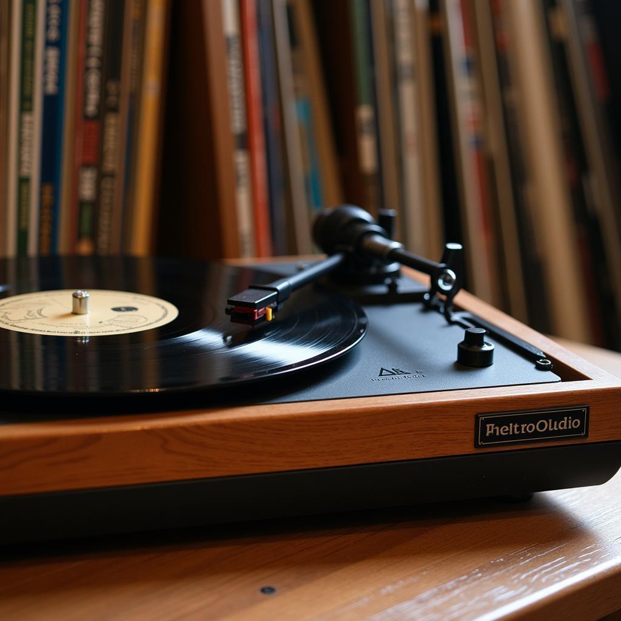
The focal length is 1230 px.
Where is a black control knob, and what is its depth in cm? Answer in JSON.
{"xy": [475, 349], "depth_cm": 57.5}
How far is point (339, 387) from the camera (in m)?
0.545
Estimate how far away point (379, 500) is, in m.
0.536
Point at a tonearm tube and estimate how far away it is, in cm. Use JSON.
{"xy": [358, 251], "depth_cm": 72.8}
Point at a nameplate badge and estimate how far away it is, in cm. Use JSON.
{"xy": [530, 427], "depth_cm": 54.3}
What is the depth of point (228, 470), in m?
0.508
